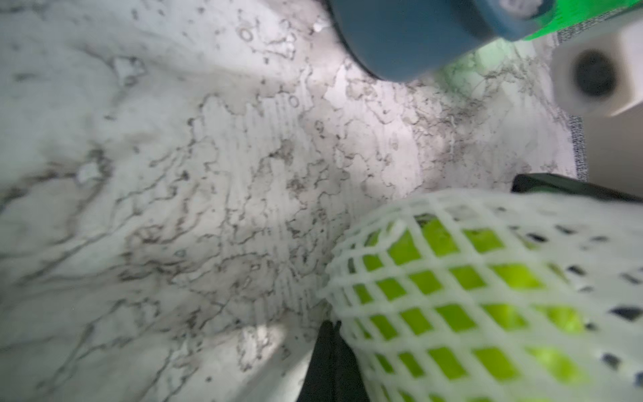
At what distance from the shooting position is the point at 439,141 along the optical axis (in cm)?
17.0

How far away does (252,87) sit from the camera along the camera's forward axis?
9.2cm

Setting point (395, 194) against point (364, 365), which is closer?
point (364, 365)

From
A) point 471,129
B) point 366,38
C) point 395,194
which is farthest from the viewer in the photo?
point 471,129

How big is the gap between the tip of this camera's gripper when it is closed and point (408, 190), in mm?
93

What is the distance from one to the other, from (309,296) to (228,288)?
34mm

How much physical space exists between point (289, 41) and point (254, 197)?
70mm

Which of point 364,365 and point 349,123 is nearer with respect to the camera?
point 364,365

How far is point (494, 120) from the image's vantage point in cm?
23.3

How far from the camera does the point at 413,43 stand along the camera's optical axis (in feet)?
0.333

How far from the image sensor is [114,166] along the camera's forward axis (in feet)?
0.217

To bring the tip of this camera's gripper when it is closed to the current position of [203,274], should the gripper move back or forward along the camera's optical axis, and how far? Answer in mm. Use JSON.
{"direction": "back", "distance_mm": 18}

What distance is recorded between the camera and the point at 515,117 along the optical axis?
270 mm

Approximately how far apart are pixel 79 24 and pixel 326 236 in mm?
103

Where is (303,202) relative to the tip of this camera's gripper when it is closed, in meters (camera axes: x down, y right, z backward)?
(-0.052, -0.011, -0.006)

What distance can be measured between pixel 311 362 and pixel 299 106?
96 mm

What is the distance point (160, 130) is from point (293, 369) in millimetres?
98

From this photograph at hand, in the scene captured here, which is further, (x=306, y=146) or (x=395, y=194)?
(x=395, y=194)

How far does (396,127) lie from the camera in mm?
143

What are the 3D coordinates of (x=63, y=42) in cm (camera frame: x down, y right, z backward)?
(-4.2, -7.3, -6.2)

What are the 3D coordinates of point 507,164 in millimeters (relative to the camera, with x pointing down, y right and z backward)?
(-41, 196, -246)

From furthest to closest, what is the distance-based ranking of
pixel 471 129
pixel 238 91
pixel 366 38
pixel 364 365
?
pixel 471 129 > pixel 366 38 > pixel 238 91 > pixel 364 365

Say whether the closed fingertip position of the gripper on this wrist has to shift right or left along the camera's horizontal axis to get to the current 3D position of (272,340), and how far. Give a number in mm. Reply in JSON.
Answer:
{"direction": "left", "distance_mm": 22}

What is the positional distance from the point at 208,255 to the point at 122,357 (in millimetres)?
33

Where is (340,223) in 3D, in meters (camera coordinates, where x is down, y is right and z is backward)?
(0.009, 0.006, -0.112)

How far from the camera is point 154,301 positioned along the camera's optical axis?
6.9cm

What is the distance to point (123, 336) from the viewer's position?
6.5cm
